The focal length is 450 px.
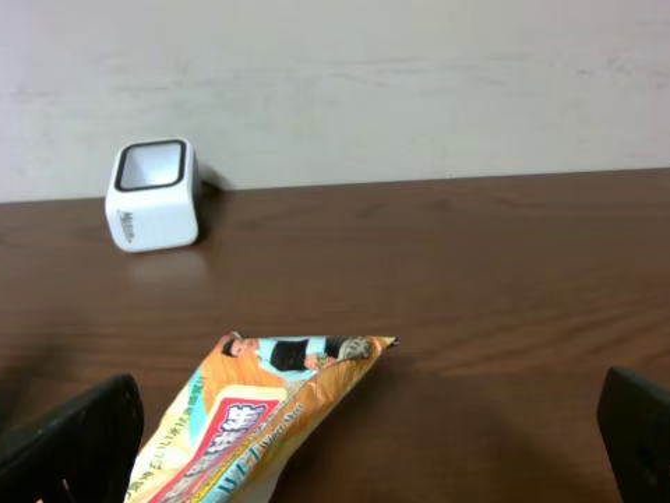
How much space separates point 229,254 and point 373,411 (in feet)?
0.822

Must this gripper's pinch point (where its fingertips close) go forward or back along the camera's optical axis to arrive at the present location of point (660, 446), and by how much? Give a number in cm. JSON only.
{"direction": "back", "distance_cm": 2.1}

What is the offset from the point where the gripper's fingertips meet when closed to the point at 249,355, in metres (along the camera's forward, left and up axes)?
(0.176, 0.056, -0.027)

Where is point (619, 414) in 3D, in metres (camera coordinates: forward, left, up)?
(0.085, -0.056, -0.032)

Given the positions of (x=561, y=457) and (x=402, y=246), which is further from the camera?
(x=402, y=246)

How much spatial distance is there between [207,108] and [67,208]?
240 mm

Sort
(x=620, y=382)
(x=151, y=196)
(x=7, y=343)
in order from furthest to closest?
(x=151, y=196), (x=7, y=343), (x=620, y=382)

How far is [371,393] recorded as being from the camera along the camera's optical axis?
0.300 m

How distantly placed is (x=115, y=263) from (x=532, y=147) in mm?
512

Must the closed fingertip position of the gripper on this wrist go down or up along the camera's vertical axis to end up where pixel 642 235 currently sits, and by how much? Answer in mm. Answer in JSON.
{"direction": "up", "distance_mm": 50}

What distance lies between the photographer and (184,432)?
0.822 feet

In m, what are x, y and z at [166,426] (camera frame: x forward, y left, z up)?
(0.258, 0.093, -0.098)

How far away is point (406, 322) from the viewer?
358mm

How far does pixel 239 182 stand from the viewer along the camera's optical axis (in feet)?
2.020

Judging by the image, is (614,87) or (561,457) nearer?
(561,457)

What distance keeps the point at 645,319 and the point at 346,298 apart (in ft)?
0.774

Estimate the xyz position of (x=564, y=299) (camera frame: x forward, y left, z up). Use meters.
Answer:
(0.361, -0.189, -0.040)

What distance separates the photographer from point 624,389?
84 mm

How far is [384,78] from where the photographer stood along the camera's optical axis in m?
0.536

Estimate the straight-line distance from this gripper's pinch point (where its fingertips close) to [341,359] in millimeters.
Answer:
147

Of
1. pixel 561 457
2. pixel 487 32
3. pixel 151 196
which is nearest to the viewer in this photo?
pixel 561 457

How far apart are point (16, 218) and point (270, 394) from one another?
540 mm

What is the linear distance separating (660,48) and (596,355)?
16.44 inches

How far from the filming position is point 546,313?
0.348 meters

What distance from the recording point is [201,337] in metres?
0.368

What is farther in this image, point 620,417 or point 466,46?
point 466,46

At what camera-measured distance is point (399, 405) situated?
0.289 meters
